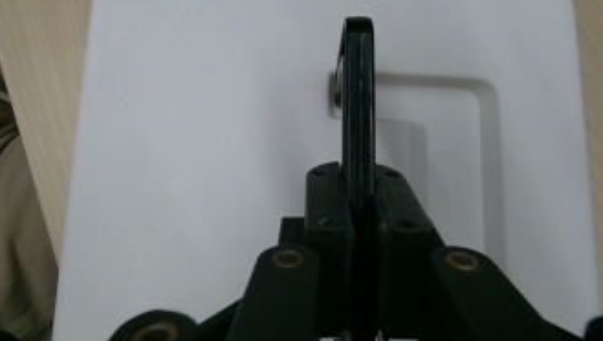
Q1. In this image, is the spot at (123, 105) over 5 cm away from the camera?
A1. yes

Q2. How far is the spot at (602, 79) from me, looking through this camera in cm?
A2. 29.2 cm

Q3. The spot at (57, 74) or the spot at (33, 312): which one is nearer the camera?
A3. the spot at (57, 74)

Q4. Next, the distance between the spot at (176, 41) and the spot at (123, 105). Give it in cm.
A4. 2.4 cm

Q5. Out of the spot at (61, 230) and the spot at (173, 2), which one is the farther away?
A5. the spot at (61, 230)

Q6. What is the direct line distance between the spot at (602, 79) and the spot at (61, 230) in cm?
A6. 39.5 cm

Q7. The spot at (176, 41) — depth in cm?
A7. 11.7 cm

